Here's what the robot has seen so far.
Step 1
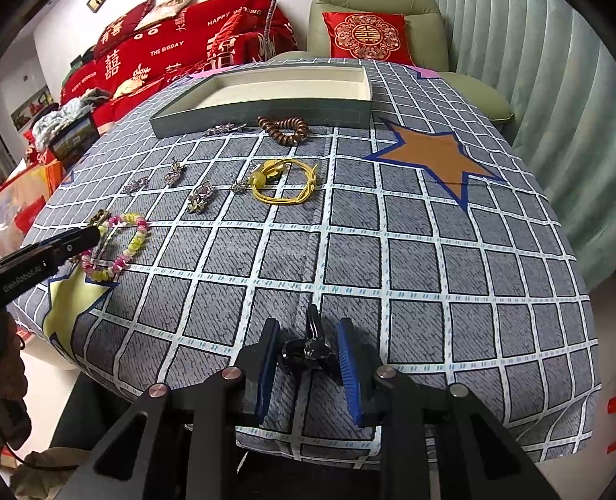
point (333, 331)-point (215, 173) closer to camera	point (333, 331)
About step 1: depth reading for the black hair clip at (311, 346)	107 mm
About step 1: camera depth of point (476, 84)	641 mm
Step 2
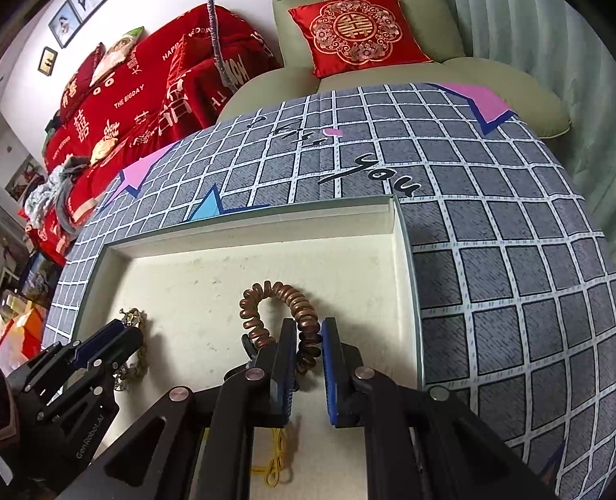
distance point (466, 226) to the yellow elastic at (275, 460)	190 mm
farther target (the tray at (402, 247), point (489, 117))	point (489, 117)
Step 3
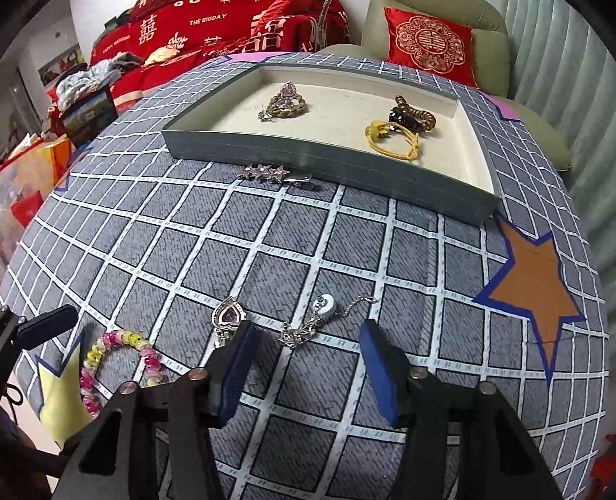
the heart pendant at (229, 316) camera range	127 mm
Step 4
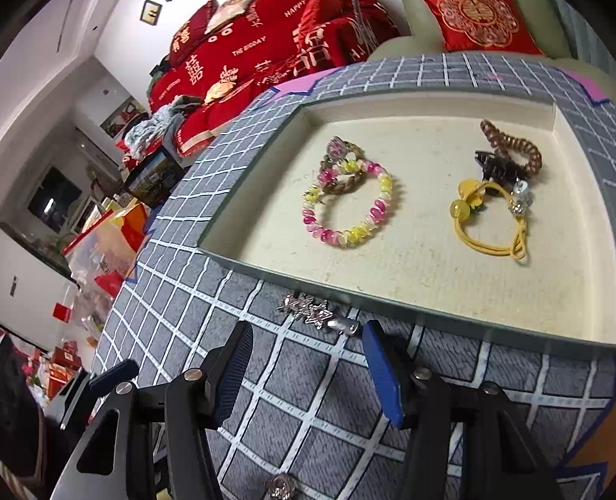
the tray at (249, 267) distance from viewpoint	153 mm
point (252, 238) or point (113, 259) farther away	point (113, 259)
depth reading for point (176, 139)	1492 mm
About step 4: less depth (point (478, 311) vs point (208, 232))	point (478, 311)
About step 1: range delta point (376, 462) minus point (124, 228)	-82 mm
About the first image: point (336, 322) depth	130 mm
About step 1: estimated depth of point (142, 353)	119 mm
